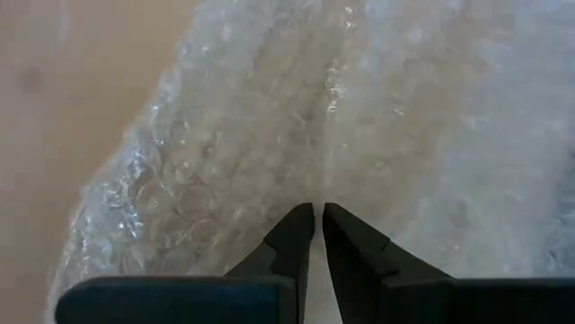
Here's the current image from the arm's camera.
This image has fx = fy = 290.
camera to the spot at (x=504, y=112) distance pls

around 13.9 cm

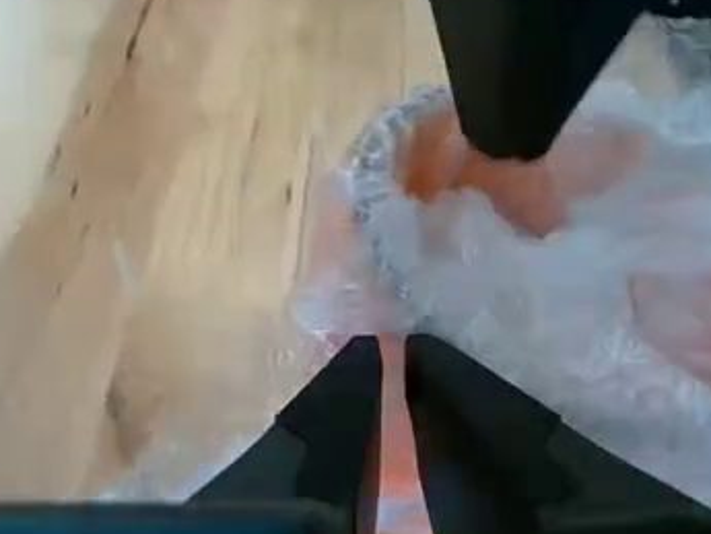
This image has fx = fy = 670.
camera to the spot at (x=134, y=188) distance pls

around 25.6 cm

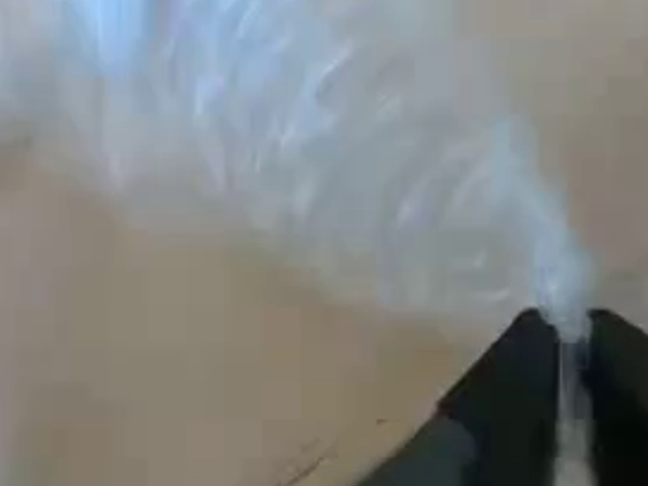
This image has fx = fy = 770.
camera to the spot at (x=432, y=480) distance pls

around 6.1 cm

